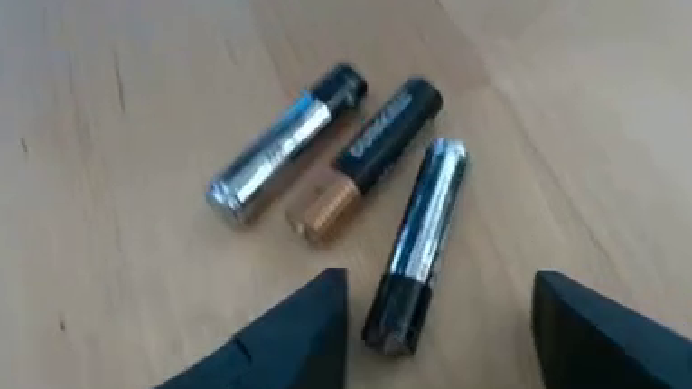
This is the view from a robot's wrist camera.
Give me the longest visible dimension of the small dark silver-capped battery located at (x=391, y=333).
45 mm
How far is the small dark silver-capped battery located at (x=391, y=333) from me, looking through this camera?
102 mm
